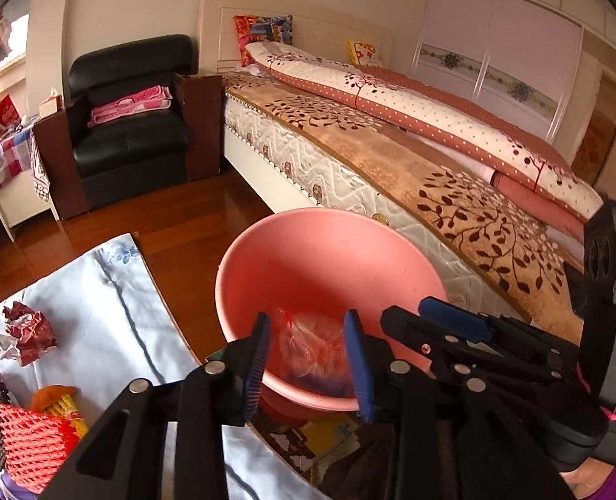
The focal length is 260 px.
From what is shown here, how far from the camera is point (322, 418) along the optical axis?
1.118 ft

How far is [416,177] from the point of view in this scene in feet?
1.62

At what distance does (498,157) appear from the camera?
47.3cm

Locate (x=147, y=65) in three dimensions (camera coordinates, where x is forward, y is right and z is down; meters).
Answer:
(1.001, -0.923, -1.064)

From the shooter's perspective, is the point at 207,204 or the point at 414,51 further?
the point at 414,51

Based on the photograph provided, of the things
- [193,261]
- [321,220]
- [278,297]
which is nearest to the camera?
[321,220]

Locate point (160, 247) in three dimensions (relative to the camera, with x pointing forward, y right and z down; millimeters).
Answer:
(897, -572, -9)

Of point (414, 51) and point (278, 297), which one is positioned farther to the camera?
point (414, 51)

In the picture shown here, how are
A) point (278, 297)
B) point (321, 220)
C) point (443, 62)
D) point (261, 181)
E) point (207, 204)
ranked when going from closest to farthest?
1. point (321, 220)
2. point (278, 297)
3. point (261, 181)
4. point (207, 204)
5. point (443, 62)

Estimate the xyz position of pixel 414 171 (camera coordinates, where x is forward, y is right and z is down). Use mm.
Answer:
(513, 229, -170)

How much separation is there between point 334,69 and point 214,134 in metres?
0.64

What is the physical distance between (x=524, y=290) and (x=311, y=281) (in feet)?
1.18

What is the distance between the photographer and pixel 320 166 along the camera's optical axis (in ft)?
2.20

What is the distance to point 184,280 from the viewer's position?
82.1 cm

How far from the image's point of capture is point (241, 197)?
119.4cm

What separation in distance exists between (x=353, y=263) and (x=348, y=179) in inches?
12.58

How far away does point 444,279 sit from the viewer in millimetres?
458

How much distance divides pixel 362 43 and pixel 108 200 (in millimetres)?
2221

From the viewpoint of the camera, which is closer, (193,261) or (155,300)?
(155,300)

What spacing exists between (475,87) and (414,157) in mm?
2393

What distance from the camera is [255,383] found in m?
0.08

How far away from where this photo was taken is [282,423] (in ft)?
1.08

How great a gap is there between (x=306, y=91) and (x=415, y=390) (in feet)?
3.75
